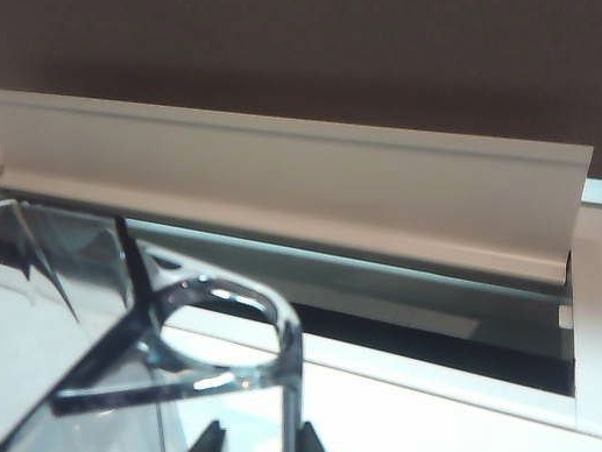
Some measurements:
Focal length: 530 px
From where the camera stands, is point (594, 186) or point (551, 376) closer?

point (551, 376)

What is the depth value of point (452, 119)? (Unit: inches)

11.0 in

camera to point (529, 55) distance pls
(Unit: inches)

9.7 in

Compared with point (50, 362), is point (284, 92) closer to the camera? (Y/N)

N

